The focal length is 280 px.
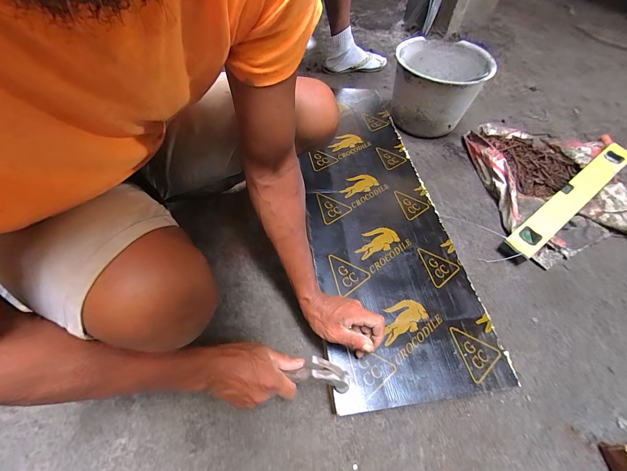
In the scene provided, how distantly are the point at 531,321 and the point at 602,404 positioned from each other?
158 millimetres

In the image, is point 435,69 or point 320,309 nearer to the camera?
point 320,309

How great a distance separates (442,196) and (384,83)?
0.562 meters

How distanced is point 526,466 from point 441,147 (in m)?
0.755

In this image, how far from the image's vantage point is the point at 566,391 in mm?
496

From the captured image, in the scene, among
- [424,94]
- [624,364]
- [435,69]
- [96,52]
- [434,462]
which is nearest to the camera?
[96,52]

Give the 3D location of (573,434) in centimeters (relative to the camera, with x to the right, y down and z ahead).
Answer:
(42.8, 32.8, 45.8)

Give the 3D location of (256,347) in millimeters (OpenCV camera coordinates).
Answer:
(-84, 166, 412)

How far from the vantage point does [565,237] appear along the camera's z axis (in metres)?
0.687

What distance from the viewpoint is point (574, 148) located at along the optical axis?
0.779 m

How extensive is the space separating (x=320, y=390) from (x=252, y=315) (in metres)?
0.186

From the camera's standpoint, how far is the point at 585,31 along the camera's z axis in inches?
47.01

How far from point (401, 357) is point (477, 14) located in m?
1.473

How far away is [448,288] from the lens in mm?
556

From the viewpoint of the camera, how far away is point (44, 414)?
45.2 cm

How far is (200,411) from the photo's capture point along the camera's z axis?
46.2 centimetres

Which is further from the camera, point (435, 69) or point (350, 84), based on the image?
point (350, 84)

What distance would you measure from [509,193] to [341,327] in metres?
0.567

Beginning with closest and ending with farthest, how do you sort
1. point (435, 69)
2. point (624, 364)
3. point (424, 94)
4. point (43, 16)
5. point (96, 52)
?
point (43, 16)
point (96, 52)
point (624, 364)
point (424, 94)
point (435, 69)

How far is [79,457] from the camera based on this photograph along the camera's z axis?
42.5cm

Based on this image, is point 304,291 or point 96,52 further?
point 304,291

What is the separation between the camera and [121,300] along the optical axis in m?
0.236

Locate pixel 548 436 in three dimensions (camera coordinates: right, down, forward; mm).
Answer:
(385, 330, 456)
